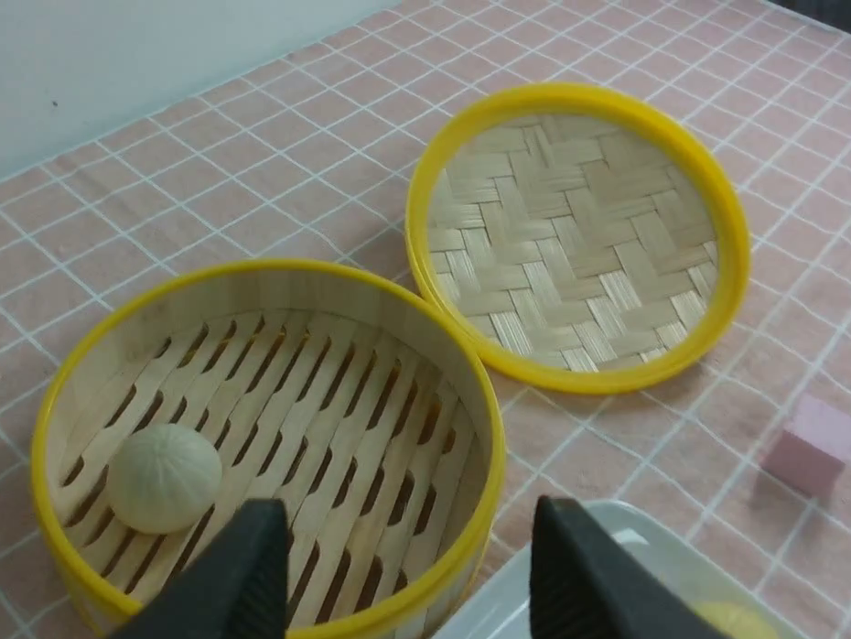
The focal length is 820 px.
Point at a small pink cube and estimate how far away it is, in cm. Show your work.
Position in the image: (813, 449)
Edges: (791, 485), (836, 409)
Span in pixels = sqrt((836 - 791)^2 + (485 - 409)^2) = 88 px
Physical span: about 4.9 cm
Depth = focal length * physical span / span in pixels = 820 * 4.9 / 88 = 45.7 cm
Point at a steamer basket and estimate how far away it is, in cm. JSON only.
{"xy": [288, 355], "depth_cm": 46.3}
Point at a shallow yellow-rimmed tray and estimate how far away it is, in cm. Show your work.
Position in the image: (577, 222)
Edges: (461, 113), (695, 360)
Span in pixels = sqrt((695 - 461)^2 + (360 - 113)^2) = 340 px
Physical span: about 22.3 cm
Depth = focal length * physical span / span in pixels = 820 * 22.3 / 340 = 53.8 cm
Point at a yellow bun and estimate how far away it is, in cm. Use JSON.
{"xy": [740, 619], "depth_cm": 37.4}
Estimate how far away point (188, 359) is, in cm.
46.0
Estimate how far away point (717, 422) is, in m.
0.50
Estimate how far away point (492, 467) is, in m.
0.38
